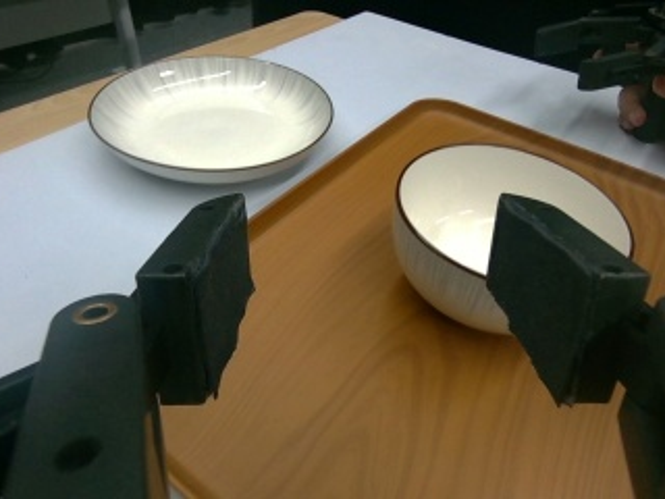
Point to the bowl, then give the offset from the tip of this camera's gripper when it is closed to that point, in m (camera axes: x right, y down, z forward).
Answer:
[462,208], offset (0.072, -0.020, 0.163)

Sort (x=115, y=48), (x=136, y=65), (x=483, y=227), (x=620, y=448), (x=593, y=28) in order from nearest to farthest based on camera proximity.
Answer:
1. (x=620, y=448)
2. (x=483, y=227)
3. (x=593, y=28)
4. (x=136, y=65)
5. (x=115, y=48)

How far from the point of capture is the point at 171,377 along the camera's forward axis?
0.080m

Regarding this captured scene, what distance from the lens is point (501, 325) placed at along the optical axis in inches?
8.13

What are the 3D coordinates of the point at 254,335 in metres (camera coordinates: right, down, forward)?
(-0.040, 0.045, 0.236)

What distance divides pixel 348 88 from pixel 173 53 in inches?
71.10

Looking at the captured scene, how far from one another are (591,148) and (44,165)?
45.3 cm

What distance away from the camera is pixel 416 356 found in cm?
23.2

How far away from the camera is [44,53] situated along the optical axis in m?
1.820

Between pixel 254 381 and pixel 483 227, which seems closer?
pixel 254 381

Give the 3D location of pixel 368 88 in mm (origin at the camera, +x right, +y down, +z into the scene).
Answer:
(38, -166, 463)

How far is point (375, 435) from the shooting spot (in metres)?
0.202

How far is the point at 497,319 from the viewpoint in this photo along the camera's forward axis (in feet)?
0.664

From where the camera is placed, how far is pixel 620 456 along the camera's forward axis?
0.201 m

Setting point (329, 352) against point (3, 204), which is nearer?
point (329, 352)

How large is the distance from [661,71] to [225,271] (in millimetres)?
376

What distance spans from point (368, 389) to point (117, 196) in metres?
0.216

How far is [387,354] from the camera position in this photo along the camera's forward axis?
23.2 cm

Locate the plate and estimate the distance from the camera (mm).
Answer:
(210, 111), 392 mm

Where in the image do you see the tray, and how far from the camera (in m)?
(348, 383), 0.219 m
